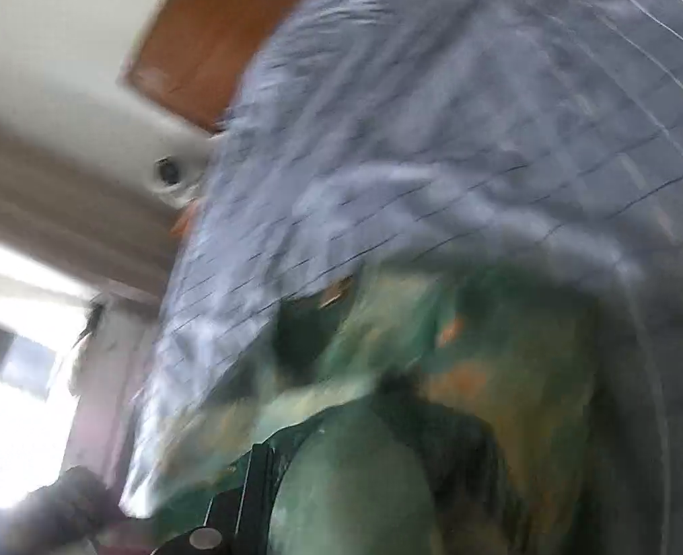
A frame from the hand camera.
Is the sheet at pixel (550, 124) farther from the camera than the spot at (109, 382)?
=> no
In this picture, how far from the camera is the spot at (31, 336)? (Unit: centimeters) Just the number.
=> 223.0
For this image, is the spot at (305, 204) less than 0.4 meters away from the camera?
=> no
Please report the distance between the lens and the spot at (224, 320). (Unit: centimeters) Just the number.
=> 69.8
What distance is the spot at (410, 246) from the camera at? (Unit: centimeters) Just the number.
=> 42.6
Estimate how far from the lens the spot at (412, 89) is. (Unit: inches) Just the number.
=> 23.3
